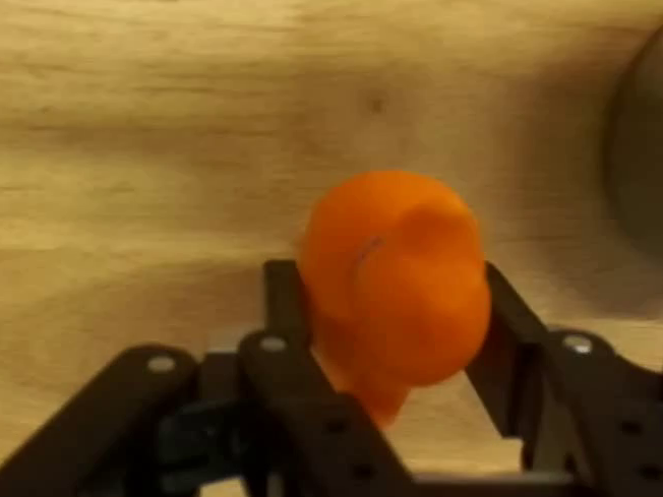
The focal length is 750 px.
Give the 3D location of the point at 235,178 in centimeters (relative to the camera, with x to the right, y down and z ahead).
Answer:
(-2.7, -2.0, 20.6)

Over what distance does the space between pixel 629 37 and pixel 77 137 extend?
15.3 centimetres

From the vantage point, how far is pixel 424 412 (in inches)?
9.28

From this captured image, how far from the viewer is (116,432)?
99mm

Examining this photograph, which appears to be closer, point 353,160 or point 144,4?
point 144,4

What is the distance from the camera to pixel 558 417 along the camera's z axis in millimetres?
112

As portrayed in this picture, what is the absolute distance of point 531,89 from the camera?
213 millimetres

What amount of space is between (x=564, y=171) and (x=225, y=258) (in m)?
0.100

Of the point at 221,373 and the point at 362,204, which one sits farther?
the point at 362,204

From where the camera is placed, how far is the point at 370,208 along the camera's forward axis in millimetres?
153

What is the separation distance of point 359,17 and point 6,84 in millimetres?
96

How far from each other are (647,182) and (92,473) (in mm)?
160

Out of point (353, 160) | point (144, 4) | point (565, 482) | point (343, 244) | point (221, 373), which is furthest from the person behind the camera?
point (353, 160)

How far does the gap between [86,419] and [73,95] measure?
11.7 centimetres

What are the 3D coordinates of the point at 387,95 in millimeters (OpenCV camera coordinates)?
(15, -42, 207)

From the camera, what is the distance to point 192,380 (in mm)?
117

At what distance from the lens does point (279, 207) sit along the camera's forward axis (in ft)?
0.692

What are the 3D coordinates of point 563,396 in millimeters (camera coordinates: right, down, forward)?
(32, 21, 111)

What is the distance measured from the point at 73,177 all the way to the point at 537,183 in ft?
0.429

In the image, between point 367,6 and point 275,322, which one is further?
point 367,6

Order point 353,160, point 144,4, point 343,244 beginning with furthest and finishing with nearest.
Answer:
1. point 353,160
2. point 144,4
3. point 343,244

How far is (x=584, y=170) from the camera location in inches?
8.72

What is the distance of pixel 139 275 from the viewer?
21.0 cm
